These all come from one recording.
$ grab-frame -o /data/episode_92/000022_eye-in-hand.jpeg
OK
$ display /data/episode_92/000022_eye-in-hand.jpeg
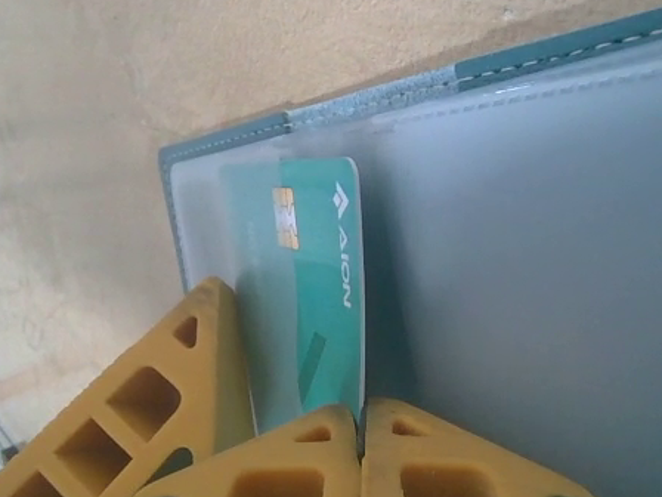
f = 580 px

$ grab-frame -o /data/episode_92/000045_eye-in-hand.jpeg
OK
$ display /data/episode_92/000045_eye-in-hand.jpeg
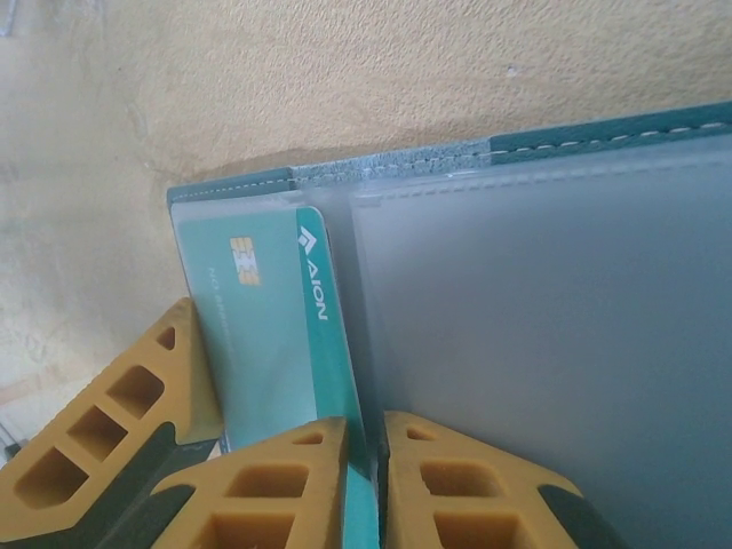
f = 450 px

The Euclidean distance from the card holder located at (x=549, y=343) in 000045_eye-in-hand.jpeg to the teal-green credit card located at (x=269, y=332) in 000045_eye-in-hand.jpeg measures 0.063 metres.
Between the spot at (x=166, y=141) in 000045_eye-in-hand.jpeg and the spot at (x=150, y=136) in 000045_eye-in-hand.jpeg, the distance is 0.009 metres.
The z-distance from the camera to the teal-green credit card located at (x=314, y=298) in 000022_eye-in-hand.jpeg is 0.101 metres.
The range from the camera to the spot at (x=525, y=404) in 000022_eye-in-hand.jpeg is 0.083 metres.
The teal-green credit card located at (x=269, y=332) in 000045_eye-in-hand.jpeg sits 0.107 metres from the camera.
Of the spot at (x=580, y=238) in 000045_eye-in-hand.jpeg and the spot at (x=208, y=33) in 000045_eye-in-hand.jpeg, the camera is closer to the spot at (x=580, y=238) in 000045_eye-in-hand.jpeg.
